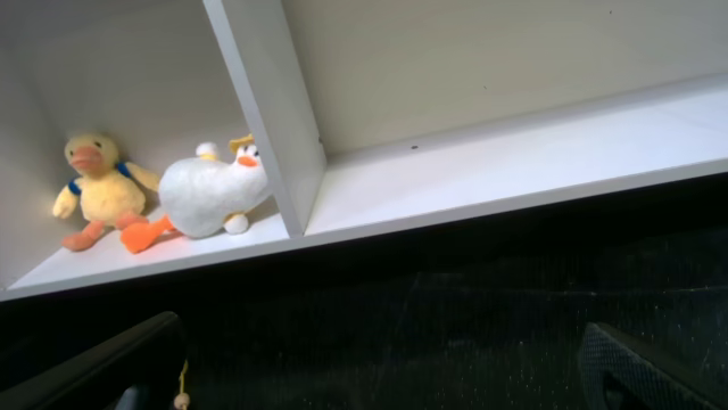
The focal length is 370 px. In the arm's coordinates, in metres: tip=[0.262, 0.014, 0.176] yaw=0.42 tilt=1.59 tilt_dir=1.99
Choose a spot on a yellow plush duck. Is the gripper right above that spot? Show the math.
Yellow plush duck: pixel (100, 186)
Spot straight below the gripper: below the picture
Offset right in the picture ≈ -0.317 m
Offset up in the picture ≈ 0.304 m
Picture right, in the arm's axes = (cos(yaw), sin(yaw)) = (cos(0.42), sin(0.42)) = (0.913, 0.408)
Picture up, in the arm's axes = (-sin(yaw), cos(yaw)) = (-0.408, 0.913)
Move = offset right × picture right + offset up × picture up = -0.317 × (0.913, 0.408) + 0.304 × (-0.408, 0.913) = (-0.413, 0.148) m
New position = tip + move = (0.262, 0.014) + (-0.413, 0.148) = (-0.151, 0.162) m
Distance to move = √((-0.413)² + 0.148²) = 0.439 m
Lined up (within 0.02 m)? 0.439 ≥ 0.02, so no
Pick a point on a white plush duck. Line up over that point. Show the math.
White plush duck: pixel (205, 196)
Spot straight below the gripper: below the picture
Offset right in the picture ≈ -0.159 m
Offset up in the picture ≈ 0.225 m
Picture right, in the arm's axes = (cos(yaw), sin(yaw)) = (cos(0.42), sin(0.42)) = (0.913, 0.408)
Picture up, in the arm's axes = (-sin(yaw), cos(yaw)) = (-0.408, 0.913)
Move = offset right × picture right + offset up × picture up = -0.159 × (0.913, 0.408) + 0.225 × (-0.408, 0.913) = (-0.237, 0.141) m
New position = tip + move = (0.262, 0.014) + (-0.237, 0.141) = (0.025, 0.155) m
Distance to move = √((-0.237)² + 0.141²) = 0.276 m
Lined up to begin with (within 0.02 m)? 0.276 ≥ 0.02, so no
